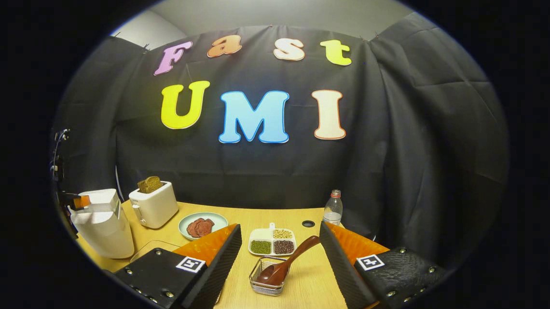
Report the depth value at the small bottle at x=332, y=210.
Answer:
The camera is 41.5 cm from the small bottle at x=332, y=210.
Going by depth from the camera, is the white toaster at x=155, y=206 the nearer one relative to the brown wooden spoon at x=288, y=262? (Y/N)
Answer:
N.
Can you tell how far the spot at pixel x=196, y=146 is from the camera?
Answer:
Roughly 74.9 cm from the viewpoint.
Could you check which is nearer to the camera, the spot at pixel x=343, y=165 or the spot at pixel x=281, y=274?
Answer:
Should be the spot at pixel x=281, y=274.
What's the depth to the spot at pixel x=252, y=117?
Answer:
Roughly 75.2 cm from the viewpoint.
Find the distance between the spot at pixel x=224, y=123 and the camera.
Answer:
Roughly 74.7 cm from the viewpoint.
What is the true 3D distance from the white toaster at x=155, y=206 to the spot at pixel x=343, y=165?
Answer:
About 91.1 cm, straight-line.
Estimate the distance between the camera and the spot at pixel x=308, y=138.
Answer:
It's about 75.9 cm away.
